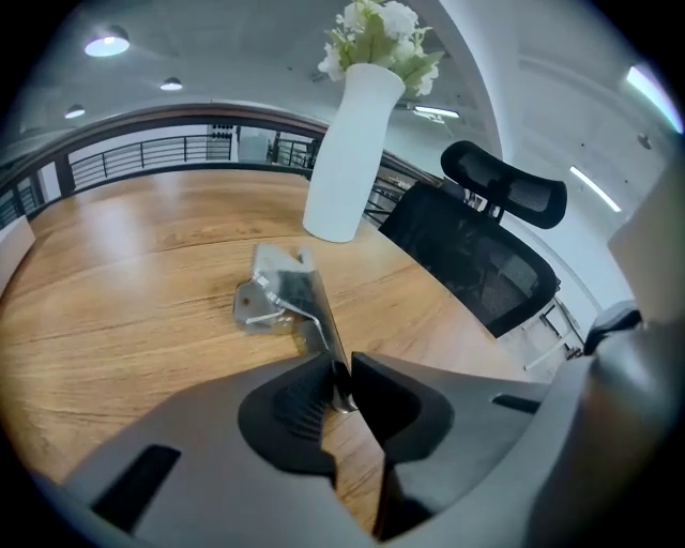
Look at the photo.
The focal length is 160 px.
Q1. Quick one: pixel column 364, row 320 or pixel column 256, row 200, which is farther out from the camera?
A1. pixel column 256, row 200

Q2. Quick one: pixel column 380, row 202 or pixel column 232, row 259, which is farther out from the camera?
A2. pixel column 380, row 202

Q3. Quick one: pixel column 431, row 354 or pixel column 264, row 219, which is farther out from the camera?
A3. pixel column 264, row 219

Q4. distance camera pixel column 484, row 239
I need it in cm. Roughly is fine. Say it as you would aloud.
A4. thirty-six centimetres

